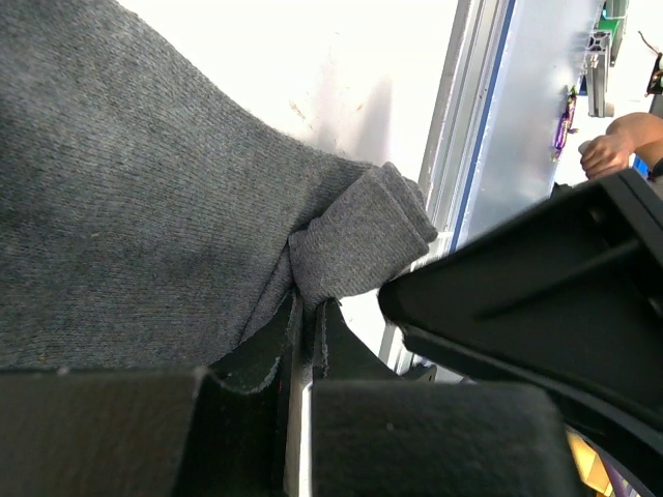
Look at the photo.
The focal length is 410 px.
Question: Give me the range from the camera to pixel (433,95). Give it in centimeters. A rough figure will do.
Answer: 22 centimeters.

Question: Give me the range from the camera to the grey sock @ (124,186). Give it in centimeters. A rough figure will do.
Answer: 9 centimeters.

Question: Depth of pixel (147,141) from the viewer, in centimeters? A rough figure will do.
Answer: 9 centimeters.

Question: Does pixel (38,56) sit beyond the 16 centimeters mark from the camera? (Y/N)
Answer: N.

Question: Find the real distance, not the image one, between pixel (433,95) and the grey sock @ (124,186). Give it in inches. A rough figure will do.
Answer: 7 inches.

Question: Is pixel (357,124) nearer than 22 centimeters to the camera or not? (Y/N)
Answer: Y.

